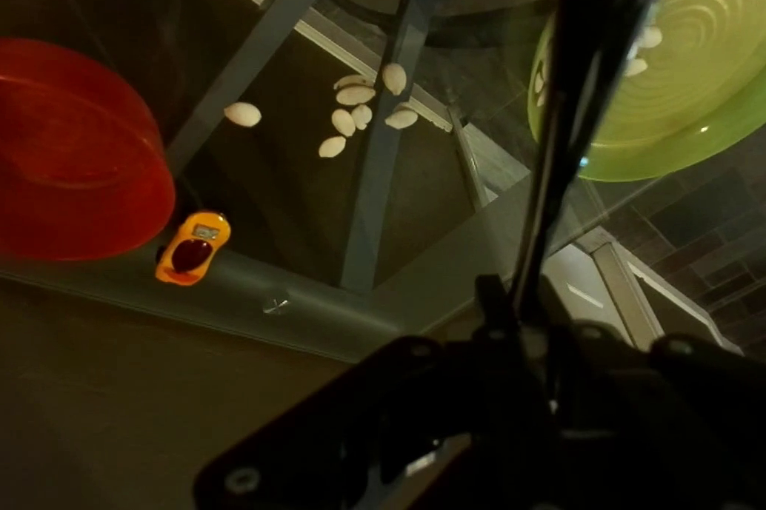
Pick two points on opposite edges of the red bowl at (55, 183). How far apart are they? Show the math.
True size ≈ 11.5 cm
Edges: (57, 46), (57, 259)
Size in pixels = 259 − 46 = 213 px
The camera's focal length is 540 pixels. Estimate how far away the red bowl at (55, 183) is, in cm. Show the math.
Depth = focal length × true size ÷ size in pixels = 540 × 11.5 ÷ 213 = 29.2 cm
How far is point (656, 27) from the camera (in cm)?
29.7
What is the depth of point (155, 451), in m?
0.42
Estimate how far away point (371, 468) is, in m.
0.10
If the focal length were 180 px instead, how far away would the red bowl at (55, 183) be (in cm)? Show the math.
Depth = focal length × true size ÷ size in pixels = 180 × 11.5 ÷ 213 = 9.7 cm
